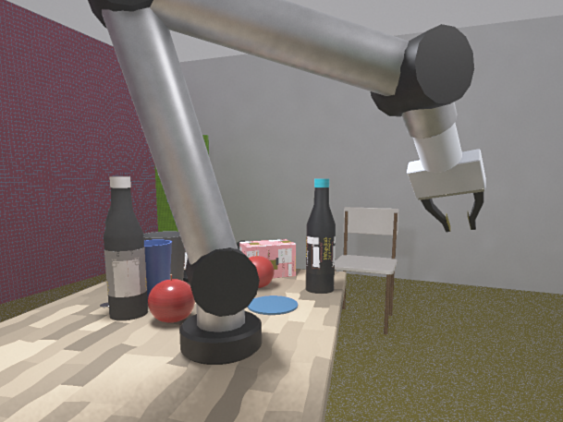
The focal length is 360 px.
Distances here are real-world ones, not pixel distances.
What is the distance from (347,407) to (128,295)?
142.4 cm

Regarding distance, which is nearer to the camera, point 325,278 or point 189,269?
point 189,269

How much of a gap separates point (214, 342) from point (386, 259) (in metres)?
2.48

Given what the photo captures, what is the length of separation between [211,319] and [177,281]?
0.483 feet

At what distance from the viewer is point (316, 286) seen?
71.4 centimetres

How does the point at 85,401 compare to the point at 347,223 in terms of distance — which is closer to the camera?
the point at 85,401

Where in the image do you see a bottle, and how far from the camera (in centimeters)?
(125,256), 57.2 centimeters

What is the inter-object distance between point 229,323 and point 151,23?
0.36 m

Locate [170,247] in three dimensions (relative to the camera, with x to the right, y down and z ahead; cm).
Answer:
(-20.3, 6.8, 66.1)

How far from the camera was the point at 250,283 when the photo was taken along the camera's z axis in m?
0.45

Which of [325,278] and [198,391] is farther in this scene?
[325,278]

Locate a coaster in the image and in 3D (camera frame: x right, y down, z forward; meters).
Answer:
(273,305), at (-0.014, 0.172, 0.638)

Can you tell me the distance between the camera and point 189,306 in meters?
0.56

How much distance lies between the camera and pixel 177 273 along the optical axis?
73.1 centimetres

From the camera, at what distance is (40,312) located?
0.62 meters

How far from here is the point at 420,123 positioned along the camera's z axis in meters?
0.46

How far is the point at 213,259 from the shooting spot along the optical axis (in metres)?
0.43

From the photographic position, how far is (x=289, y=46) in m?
0.41

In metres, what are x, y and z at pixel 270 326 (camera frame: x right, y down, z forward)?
(-0.017, 0.183, 0.553)
